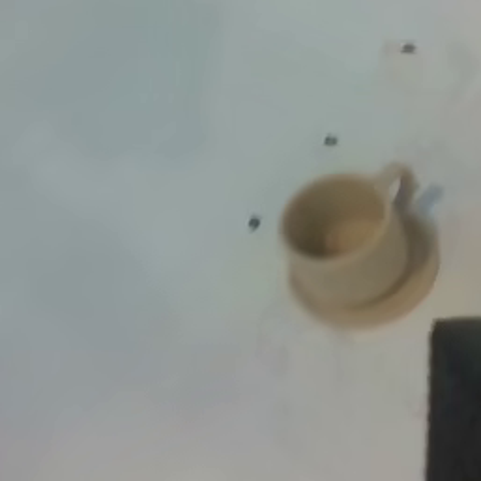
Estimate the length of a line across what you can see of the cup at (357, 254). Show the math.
Real size ≈ 6.1 cm
Edge pixels: (342, 175), (367, 303)
Size in pixels = √((367 − 342)² + (303 − 175)²) = 130 px
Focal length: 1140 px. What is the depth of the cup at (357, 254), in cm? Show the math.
Depth = focal length × real size / size in pixels = 1140 × 6.1 / 130 = 53.5 cm
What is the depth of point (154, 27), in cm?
75.3
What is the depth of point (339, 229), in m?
0.555
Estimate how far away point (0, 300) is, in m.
0.636
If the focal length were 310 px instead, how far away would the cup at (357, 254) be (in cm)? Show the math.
Depth = focal length × real size / size in pixels = 310 × 6.1 / 130 = 14.5 cm
